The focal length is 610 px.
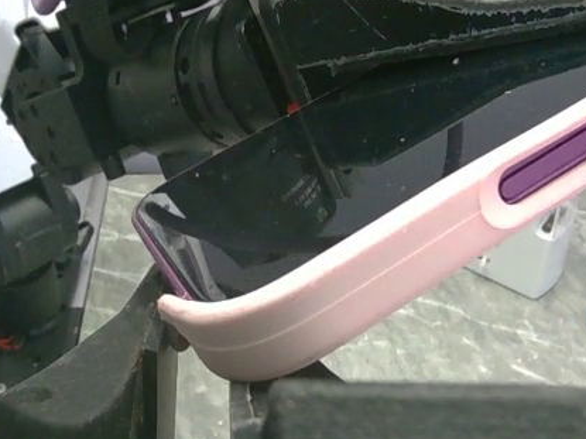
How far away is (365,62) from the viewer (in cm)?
14.4

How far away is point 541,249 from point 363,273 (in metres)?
0.549

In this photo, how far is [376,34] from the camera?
5.43 inches

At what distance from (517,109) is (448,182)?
0.022m

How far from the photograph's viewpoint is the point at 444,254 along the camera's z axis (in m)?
0.085

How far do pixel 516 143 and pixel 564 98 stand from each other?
0.047 feet

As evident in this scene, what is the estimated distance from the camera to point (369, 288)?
3.25 inches

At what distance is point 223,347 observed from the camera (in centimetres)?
8.3

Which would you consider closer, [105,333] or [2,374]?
[105,333]

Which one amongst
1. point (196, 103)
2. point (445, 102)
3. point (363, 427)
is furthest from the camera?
point (196, 103)

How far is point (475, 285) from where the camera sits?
61.6 centimetres

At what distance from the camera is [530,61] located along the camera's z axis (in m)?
0.119

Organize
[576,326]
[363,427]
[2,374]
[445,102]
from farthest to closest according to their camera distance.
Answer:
1. [576,326]
2. [2,374]
3. [445,102]
4. [363,427]

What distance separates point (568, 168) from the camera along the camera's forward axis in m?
0.089

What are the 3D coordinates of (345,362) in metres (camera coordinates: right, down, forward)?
(0.042, 0.119, 0.521)

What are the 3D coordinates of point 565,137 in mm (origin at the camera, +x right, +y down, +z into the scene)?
(37, -11, 88)

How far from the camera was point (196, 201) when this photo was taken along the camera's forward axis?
0.120m

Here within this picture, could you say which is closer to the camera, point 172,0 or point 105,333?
point 105,333

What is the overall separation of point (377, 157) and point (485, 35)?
0.126 ft

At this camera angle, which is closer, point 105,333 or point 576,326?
point 105,333

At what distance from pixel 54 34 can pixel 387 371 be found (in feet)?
1.242

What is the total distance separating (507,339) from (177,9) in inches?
17.52

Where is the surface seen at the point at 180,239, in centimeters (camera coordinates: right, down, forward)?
(-2.0, 0.4, 10.9)
